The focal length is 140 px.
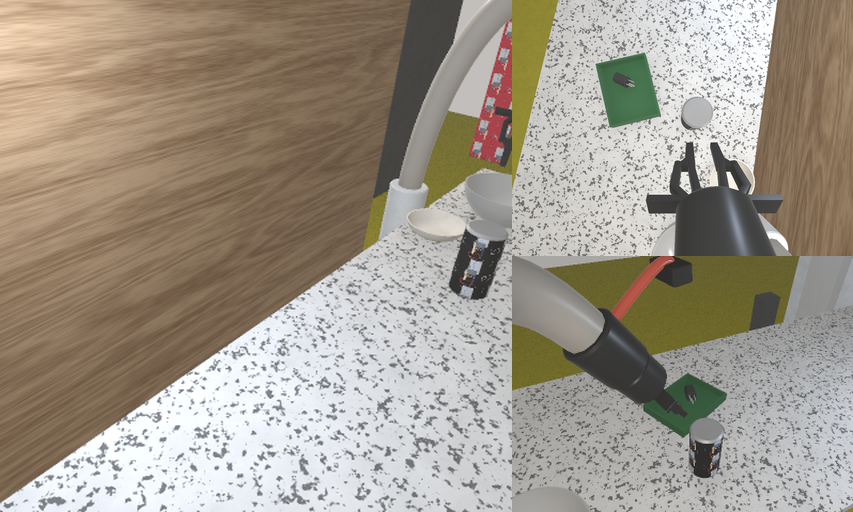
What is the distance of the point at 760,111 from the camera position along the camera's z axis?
1.364ft

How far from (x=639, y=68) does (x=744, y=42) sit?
32.5cm

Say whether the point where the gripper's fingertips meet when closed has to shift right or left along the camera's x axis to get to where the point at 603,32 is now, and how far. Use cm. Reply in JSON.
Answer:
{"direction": "left", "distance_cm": 26.1}

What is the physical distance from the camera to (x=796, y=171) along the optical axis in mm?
624

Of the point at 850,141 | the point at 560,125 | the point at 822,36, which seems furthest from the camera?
the point at 822,36

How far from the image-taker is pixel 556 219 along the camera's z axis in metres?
0.385

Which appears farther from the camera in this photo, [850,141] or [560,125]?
[850,141]

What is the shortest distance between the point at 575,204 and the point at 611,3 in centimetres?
59.3

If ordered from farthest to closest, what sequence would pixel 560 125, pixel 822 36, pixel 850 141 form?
pixel 822 36
pixel 850 141
pixel 560 125

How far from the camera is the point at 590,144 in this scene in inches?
15.69

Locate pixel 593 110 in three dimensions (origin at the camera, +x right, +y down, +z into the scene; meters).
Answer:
(-0.255, -0.051, 0.404)

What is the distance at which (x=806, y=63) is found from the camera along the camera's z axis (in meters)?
0.669

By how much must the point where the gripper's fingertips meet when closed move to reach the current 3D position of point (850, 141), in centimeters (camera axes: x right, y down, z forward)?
(50.7, 1.7, 24.9)

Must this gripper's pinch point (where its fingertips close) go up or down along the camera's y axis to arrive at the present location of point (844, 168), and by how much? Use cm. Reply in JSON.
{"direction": "down", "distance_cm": 10.5}

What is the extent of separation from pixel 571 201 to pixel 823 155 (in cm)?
84.6

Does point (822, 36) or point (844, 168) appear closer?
point (844, 168)

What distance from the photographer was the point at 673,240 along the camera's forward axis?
0.383m

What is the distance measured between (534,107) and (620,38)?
12.49 inches

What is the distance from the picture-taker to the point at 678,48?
421 millimetres

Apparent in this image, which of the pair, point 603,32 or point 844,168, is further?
point 844,168

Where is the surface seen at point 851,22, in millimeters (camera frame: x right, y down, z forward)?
(606, -377, 504)

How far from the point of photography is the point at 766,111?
0.929 m

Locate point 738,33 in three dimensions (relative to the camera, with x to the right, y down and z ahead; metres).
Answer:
(0.171, -0.288, 0.428)

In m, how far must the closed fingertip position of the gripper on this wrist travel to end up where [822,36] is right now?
0.828

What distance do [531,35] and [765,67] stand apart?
1976 mm

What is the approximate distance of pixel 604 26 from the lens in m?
0.420

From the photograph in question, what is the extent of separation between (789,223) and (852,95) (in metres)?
0.550
